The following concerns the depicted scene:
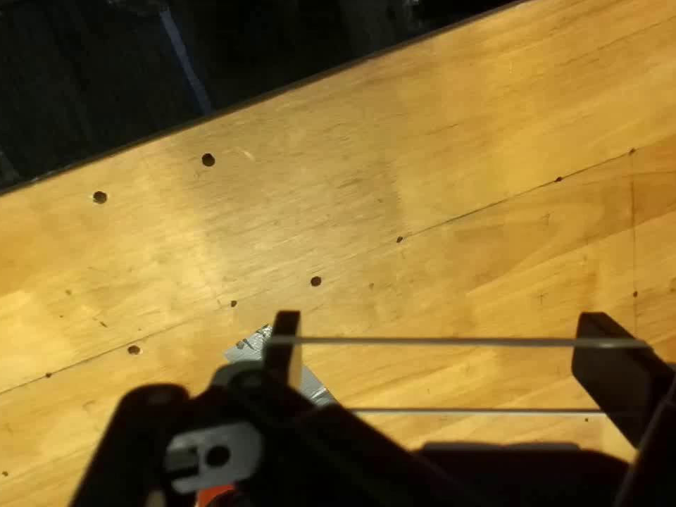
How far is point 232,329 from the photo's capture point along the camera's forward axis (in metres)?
0.435

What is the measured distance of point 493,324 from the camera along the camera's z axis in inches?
19.32

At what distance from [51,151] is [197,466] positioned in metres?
1.207

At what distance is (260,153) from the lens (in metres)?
0.375

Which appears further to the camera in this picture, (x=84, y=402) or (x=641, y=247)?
(x=641, y=247)

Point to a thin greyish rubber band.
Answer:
(439, 342)

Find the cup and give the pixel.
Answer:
(215,494)

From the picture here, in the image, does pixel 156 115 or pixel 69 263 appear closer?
pixel 69 263

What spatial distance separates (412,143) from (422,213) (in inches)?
2.39

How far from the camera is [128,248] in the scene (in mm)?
386

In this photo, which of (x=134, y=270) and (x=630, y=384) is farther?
(x=134, y=270)

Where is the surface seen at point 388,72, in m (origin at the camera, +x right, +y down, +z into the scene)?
(0.036, -0.129, 0.367)

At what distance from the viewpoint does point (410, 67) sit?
0.369 meters

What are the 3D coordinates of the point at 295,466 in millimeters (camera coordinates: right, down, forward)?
(-8, 38, 93)

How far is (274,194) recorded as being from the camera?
15.37 inches

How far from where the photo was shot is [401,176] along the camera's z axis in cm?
40.5

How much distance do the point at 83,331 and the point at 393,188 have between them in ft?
0.881

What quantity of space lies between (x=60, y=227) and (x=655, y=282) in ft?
1.746

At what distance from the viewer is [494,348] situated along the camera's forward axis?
1.657ft
